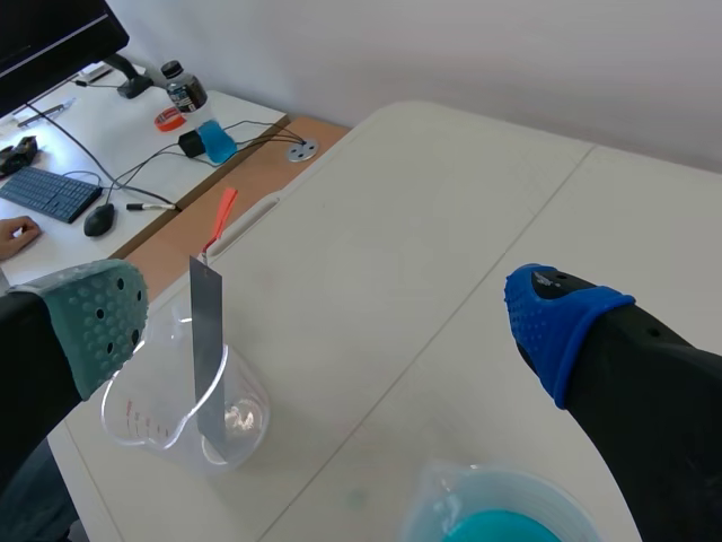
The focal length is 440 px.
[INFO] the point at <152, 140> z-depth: 1160 mm
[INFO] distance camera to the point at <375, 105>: 860 mm
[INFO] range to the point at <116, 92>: 1458 mm
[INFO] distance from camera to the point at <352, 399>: 343 mm
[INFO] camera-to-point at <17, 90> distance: 1095 mm
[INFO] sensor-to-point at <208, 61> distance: 1204 mm
